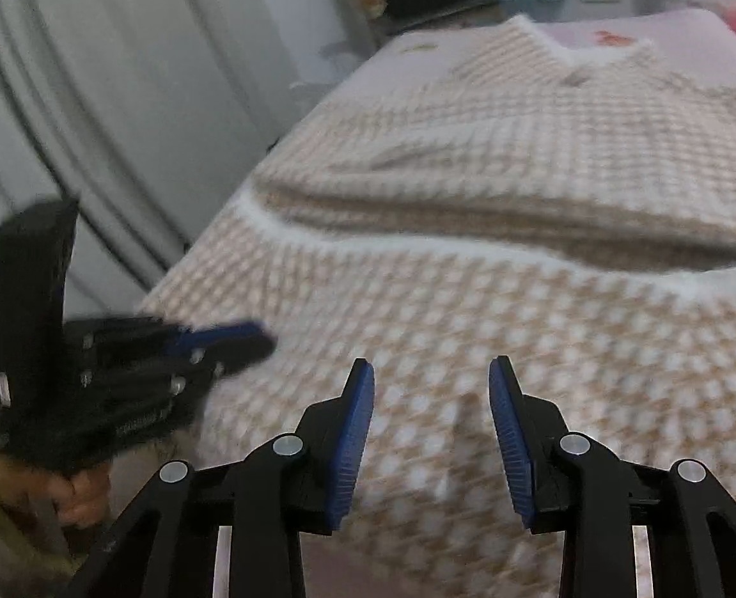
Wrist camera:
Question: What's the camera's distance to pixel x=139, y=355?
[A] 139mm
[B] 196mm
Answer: B

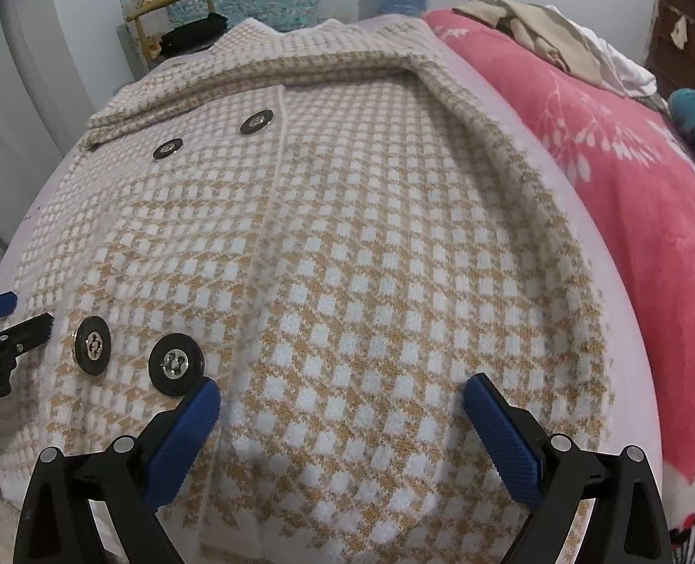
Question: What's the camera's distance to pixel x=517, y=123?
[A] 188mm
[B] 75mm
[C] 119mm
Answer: A

